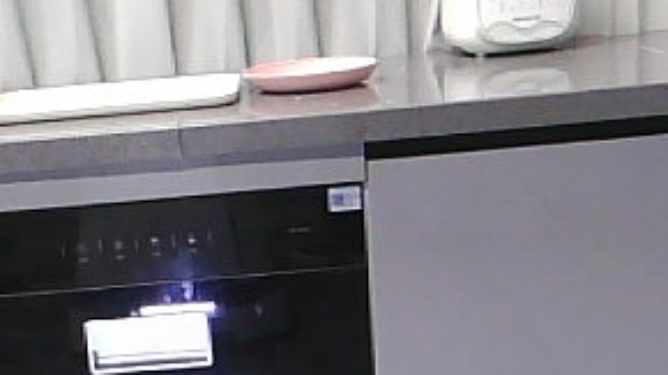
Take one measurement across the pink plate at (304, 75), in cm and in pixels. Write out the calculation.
Actual size ≈ 17.8 cm
Edge pixels: (248, 80), (374, 69)
Size in pixels = sqrt((374 - 248)^2 + (80 - 69)^2) = 126 px
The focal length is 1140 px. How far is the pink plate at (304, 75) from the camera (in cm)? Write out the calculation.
Distance from the camera = focal length * actual size / size in pixels = 1140 * 17.8 / 126 = 161.0 cm
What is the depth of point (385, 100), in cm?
146.0
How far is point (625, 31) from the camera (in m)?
1.967
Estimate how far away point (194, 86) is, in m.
1.693
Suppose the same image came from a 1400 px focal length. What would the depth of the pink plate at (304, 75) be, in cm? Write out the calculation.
Distance from the camera = focal length * actual size / size in pixels = 1400 * 17.8 / 126 = 197.8 cm
